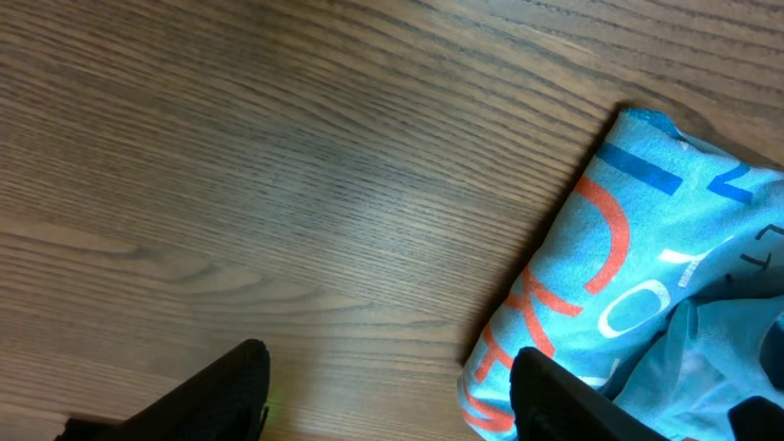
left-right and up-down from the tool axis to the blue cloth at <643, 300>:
Right: 5 inches and down: 2 inches.
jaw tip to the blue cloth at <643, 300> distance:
6 inches.
